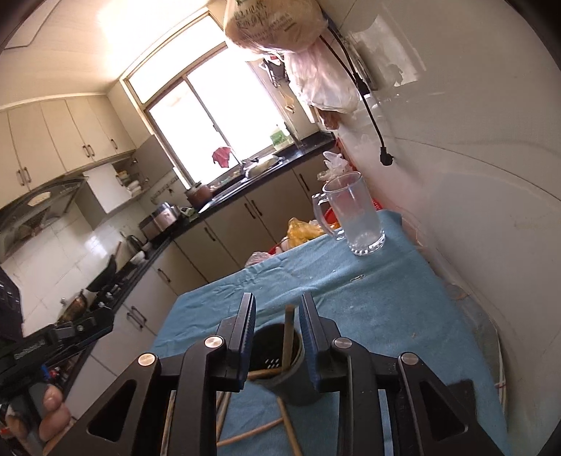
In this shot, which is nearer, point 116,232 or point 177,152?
point 116,232

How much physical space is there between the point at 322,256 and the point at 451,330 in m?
0.33

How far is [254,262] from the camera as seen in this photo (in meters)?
0.99

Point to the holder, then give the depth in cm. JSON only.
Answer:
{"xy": [276, 358], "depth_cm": 24.1}

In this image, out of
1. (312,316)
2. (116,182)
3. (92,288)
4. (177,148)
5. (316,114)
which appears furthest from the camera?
(177,148)

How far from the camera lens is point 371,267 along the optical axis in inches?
15.09

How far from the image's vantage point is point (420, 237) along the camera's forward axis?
1.970 ft

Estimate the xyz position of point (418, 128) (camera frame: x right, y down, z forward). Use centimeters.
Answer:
(26.5, -19.5, 33.7)

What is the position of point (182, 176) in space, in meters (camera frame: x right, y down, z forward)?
(-0.985, -0.535, 2.054)

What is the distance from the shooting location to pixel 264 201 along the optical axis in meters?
1.51

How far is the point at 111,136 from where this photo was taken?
1.55 metres

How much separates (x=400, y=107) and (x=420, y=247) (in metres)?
0.47

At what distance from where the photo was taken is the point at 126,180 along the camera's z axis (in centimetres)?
177.8

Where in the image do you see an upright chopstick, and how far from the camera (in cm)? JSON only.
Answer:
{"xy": [288, 336], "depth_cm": 19.7}

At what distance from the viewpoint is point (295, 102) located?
1.57 m

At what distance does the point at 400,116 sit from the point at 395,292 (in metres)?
0.35

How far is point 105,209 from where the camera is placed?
135.8 cm

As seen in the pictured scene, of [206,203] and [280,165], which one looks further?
[206,203]

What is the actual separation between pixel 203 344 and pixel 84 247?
6.556 feet
